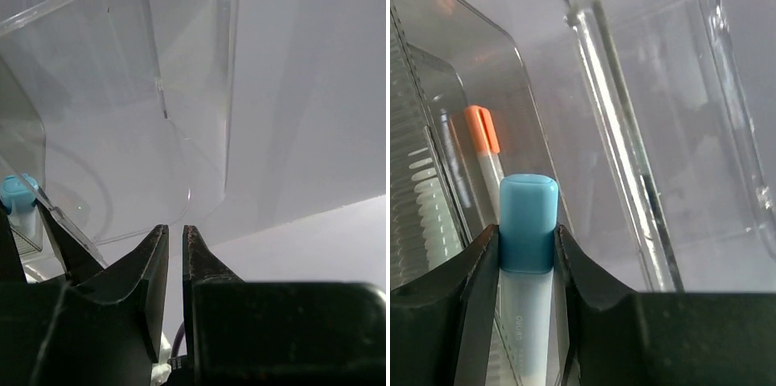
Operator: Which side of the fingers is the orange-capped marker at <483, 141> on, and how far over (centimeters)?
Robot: left: 4.5 cm
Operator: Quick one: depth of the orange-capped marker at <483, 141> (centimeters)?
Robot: 28.9 cm
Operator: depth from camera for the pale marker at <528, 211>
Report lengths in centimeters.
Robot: 13.0 cm
